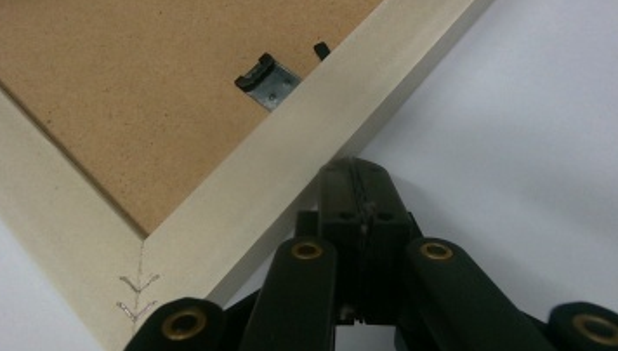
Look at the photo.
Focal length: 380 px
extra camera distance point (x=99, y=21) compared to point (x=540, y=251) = 6.2cm
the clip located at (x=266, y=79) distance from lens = 15.5cm
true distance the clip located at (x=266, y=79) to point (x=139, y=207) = 7.0cm
